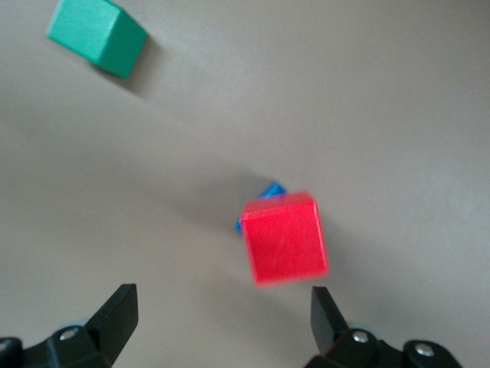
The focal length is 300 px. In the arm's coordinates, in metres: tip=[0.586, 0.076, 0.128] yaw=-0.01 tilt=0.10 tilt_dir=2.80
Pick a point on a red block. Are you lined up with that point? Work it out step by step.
Red block: at (284, 238)
Spot straight below the gripper: (247, 234)
Error right in the image ≈ 0.032 m
Error up in the image ≈ 0.025 m
Image right, in the arm's axes = (cos(yaw), sin(yaw)) = (cos(-0.01), sin(-0.01)) = (1.000, -0.010)
Image up, in the arm's axes = (-sin(yaw), cos(yaw)) = (0.010, 1.000)
Move = error right × image right + error up × image up = 0.032 × (1.000, -0.010) + 0.025 × (0.010, 1.000) = (0.032, 0.025) m
New position = tip + move = (0.586, 0.076) + (0.032, 0.025) = (0.618, 0.101) m
Length of the move = √(0.032² + 0.025²) = 0.041 m
Lined up (within 0.02 m)? 0.041 ≥ 0.02, so no
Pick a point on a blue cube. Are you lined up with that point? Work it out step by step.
Blue cube: at (269, 192)
Spot straight below the gripper: (247, 234)
Error right in the image ≈ 0.022 m
Error up in the image ≈ 0.045 m
Image right, in the arm's axes = (cos(yaw), sin(yaw)) = (cos(-0.01), sin(-0.01)) = (1.000, -0.010)
Image up, in the arm's axes = (-sin(yaw), cos(yaw)) = (0.010, 1.000)
Move = error right × image right + error up × image up = 0.022 × (1.000, -0.010) + 0.045 × (0.010, 1.000) = (0.022, 0.045) m
New position = tip + move = (0.586, 0.076) + (0.022, 0.045) = (0.608, 0.121) m
Length of the move = √(0.022² + 0.045²) = 0.050 m
Lined up (within 0.02 m)? 0.050 ≥ 0.02, so no
